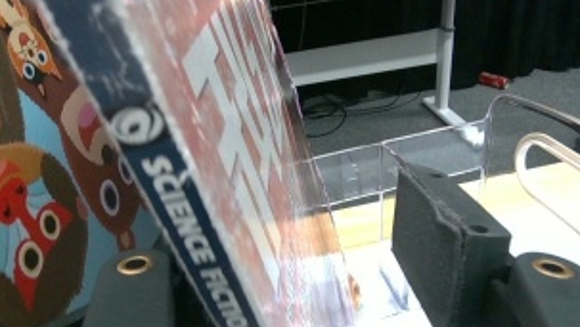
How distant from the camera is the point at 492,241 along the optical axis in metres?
0.072

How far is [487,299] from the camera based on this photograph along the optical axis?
2.92 inches

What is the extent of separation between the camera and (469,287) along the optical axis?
7.4 cm

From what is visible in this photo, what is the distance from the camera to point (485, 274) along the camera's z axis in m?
0.074

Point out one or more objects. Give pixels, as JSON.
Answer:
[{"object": "red science-fiction book", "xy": [238, 163]}]

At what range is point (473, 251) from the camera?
72 millimetres
